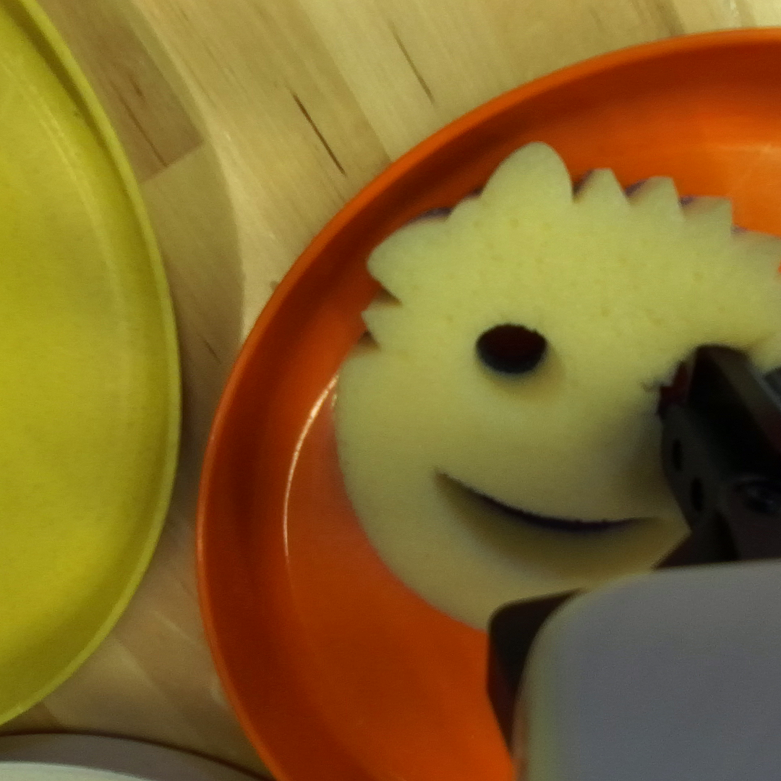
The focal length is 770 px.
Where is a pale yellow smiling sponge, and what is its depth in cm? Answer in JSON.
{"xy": [620, 275], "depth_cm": 14.3}
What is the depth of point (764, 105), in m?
0.164
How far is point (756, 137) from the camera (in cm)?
17.0
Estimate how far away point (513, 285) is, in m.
0.147
